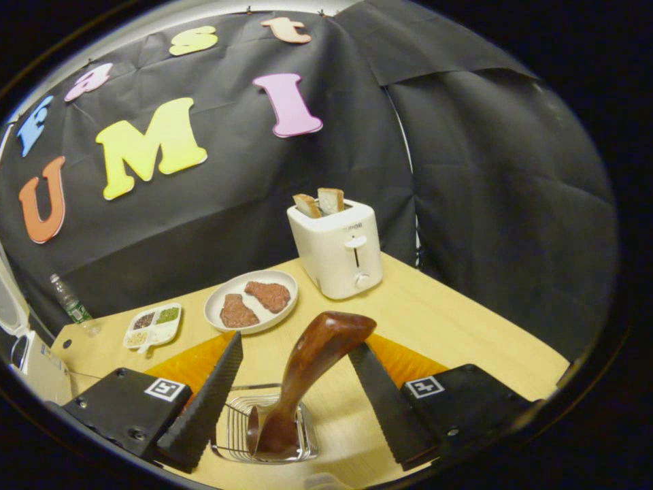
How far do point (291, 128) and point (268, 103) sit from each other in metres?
0.13

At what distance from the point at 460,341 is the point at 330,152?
694 millimetres

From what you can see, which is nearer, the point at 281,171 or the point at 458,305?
the point at 458,305

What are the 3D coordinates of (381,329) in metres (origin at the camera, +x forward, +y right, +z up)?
(0.292, 0.084, -0.137)

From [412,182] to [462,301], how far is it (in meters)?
0.72

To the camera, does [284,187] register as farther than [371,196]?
No

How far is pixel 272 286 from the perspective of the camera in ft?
1.42

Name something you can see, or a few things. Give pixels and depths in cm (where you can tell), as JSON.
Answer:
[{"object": "wire chopstick holder", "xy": [266, 429]}, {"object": "small divided dish", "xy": [153, 325], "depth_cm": 34.1}, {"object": "table", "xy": [467, 327], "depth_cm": 24.9}, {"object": "plate", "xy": [215, 318], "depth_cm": 35.9}, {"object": "toaster", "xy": [338, 248], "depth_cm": 33.0}, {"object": "wooden spoon", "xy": [309, 367], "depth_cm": 10.2}]

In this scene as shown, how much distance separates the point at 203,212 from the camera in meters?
0.55

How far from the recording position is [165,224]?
500 mm

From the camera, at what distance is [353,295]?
382mm

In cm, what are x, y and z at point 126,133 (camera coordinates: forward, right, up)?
(36.6, -58.9, 41.0)

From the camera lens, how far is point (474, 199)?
0.65 m

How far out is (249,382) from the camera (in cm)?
23.0

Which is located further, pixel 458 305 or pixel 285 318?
pixel 285 318

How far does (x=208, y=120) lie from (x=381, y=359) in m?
0.75

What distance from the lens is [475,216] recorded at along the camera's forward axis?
66.2 cm

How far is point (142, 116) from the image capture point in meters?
0.38
